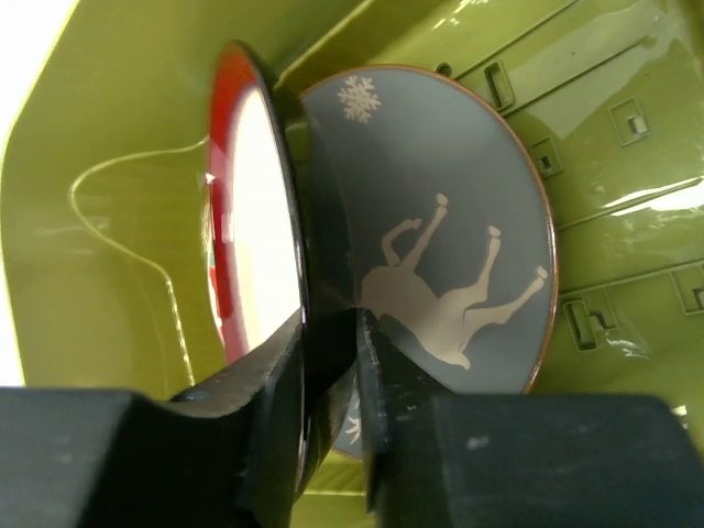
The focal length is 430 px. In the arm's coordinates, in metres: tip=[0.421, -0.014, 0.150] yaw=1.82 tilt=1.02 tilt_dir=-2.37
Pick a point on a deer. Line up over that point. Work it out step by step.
Deer: at (414, 301)
Where the gripper would land: (442, 298)
Gap right in the image ≈ -0.016 m
Gap up in the image ≈ -0.003 m
Image right, in the arm's axes = (cos(yaw), sin(yaw)) = (cos(1.82), sin(1.82)) = (-0.247, 0.969)
Image up, in the arm's axes = (-sin(yaw), cos(yaw)) = (-0.969, -0.247)
Move = gap right × image right + gap up × image up = -0.016 × (-0.247, 0.969) + (-0.003) × (-0.969, -0.247) = (0.007, -0.015) m
Target = tip + move = (0.421, -0.014) + (0.007, -0.015) = (0.428, -0.029) m
Distance to move = √(0.007² + (-0.015)²) = 0.017 m
Lined up before moving (within 0.02 m)? 0.017 < 0.02, so yes
